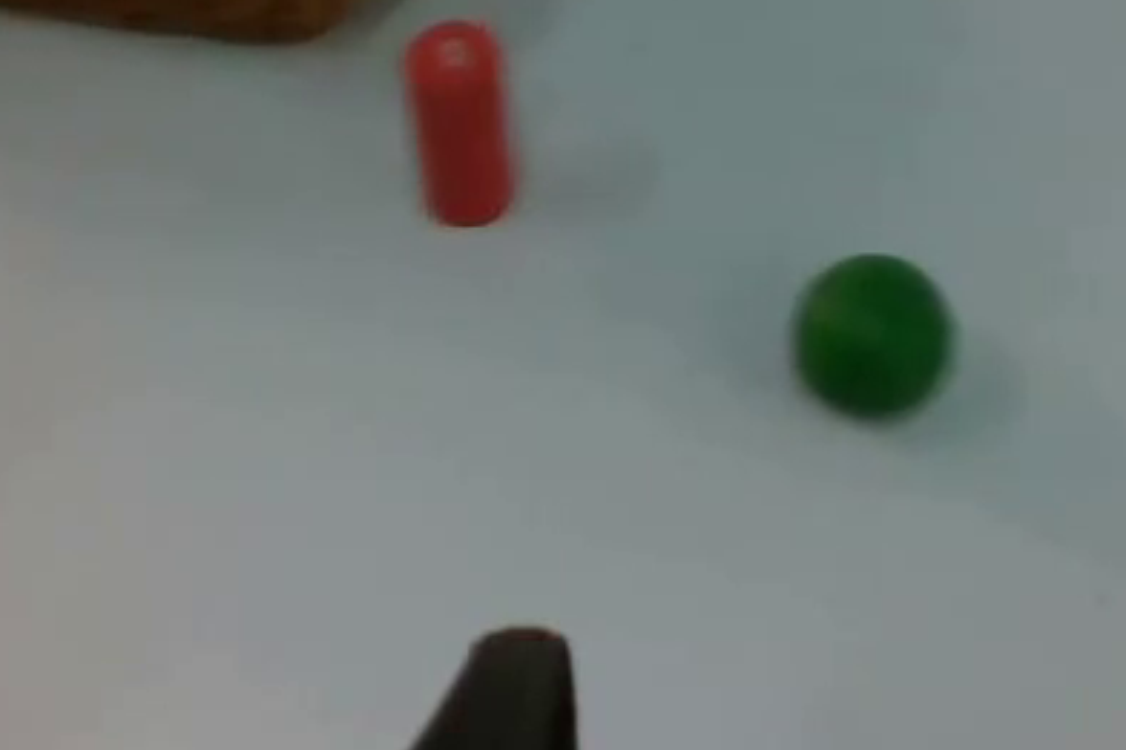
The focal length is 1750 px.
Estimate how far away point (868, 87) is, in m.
0.570
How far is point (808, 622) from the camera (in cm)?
44.3
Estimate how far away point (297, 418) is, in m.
0.487
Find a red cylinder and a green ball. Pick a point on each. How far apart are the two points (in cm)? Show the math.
Red cylinder: pixel (452, 61), depth ~ 48.9 cm
Green ball: pixel (871, 326), depth ~ 45.8 cm
Difference in the image plane ~ 13.5 cm
Depth difference = 48.9 - 45.8 = 3.1 cm
Distance = sqrt(difference in the image plane**2 + depth difference**2) = sqrt(13.5**2 + 3.1**2) = 13.9 cm
